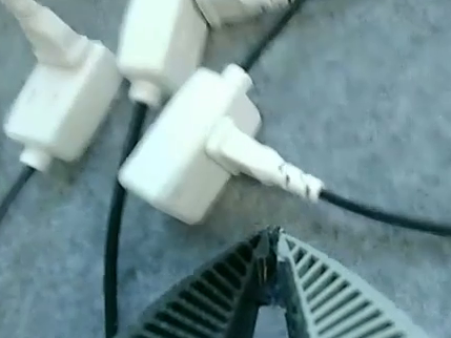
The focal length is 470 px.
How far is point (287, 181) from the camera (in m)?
0.17
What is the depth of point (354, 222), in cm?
17.3
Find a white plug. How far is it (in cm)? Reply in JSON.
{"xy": [264, 162], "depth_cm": 17.3}
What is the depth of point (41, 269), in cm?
21.4
